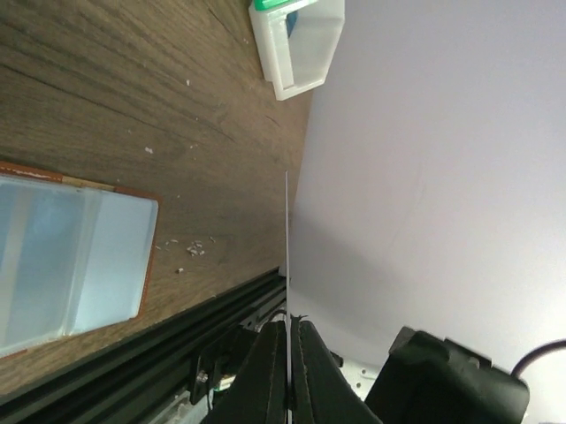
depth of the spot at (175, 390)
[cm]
37.6 cm.
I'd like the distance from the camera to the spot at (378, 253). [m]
0.745 m.
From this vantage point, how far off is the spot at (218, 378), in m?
0.454 m.
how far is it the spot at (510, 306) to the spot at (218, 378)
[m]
0.579 m.
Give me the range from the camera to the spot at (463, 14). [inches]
27.7 in.
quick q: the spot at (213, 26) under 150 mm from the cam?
No.
